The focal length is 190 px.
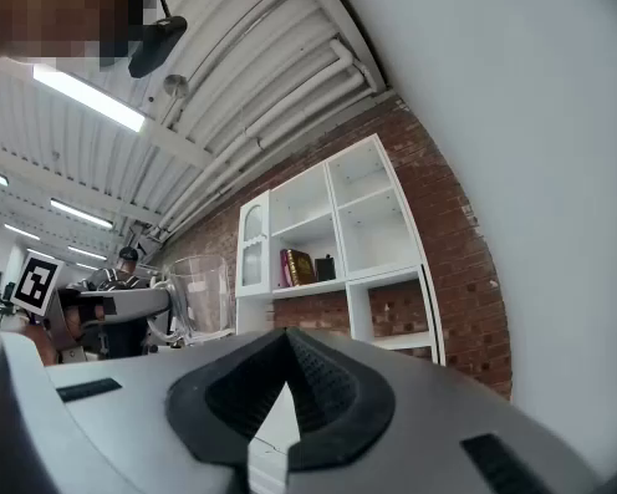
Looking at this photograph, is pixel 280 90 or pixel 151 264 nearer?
pixel 280 90

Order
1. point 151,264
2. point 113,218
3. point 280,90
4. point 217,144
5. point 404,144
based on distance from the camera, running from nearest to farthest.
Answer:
point 404,144
point 280,90
point 217,144
point 113,218
point 151,264

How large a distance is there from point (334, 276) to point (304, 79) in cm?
161.2

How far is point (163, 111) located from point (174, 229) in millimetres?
1862

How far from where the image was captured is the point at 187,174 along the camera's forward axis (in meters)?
2.10

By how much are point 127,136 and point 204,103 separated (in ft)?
3.61

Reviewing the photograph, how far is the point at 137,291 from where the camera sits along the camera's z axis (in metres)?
0.16

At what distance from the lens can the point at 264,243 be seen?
1.05 metres

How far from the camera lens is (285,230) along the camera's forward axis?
1011mm

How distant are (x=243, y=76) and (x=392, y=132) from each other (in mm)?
1310

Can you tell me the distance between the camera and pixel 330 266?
87.0cm

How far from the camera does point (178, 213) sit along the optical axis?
242.2 centimetres

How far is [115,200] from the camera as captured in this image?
2.21m

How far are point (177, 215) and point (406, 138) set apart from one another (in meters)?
3.02

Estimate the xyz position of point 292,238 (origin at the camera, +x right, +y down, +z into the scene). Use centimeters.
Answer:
(-9.1, -5.1, 110.8)

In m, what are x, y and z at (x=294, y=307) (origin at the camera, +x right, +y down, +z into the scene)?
(-0.090, 0.405, 1.224)

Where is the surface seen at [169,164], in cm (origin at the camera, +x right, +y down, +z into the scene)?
(-176.8, -104.4, 189.7)

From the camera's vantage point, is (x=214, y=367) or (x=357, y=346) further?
(x=357, y=346)

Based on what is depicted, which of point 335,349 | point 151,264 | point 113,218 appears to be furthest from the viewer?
point 151,264

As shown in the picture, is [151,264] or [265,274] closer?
[265,274]

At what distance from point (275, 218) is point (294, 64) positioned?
1326 mm

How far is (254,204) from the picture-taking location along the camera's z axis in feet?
3.98

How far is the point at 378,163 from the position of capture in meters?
0.98
